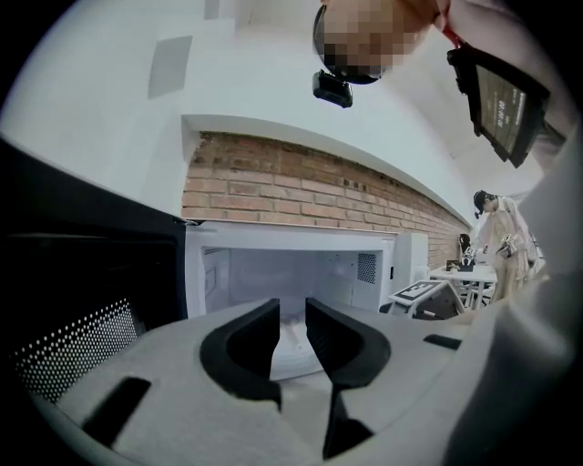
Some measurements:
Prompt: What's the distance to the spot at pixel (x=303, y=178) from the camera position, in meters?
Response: Around 0.593m.

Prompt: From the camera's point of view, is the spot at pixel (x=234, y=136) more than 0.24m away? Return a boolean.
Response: true

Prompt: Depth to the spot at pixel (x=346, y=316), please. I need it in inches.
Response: It's 2.9in away.

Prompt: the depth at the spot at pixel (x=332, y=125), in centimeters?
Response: About 47.1cm.

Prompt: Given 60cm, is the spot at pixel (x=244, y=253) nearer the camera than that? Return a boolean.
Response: true

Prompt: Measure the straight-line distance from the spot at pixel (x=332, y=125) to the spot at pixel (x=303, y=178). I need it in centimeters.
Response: They're about 26.3cm apart.

